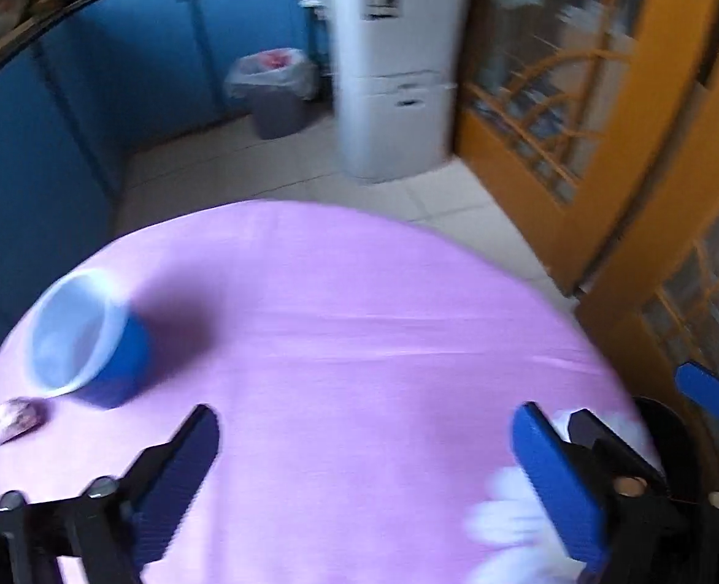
the spot at (63, 381) camera depth:
176 millimeters.
the spot at (248, 493) camera depth:
167 millimeters.
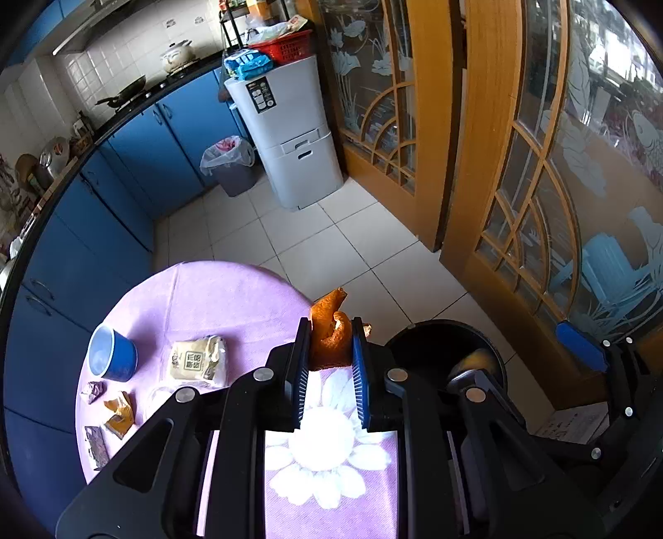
the spot at (405, 309) camera depth:
849 millimeters.
the spot at (240, 410) camera depth:
58 millimeters.
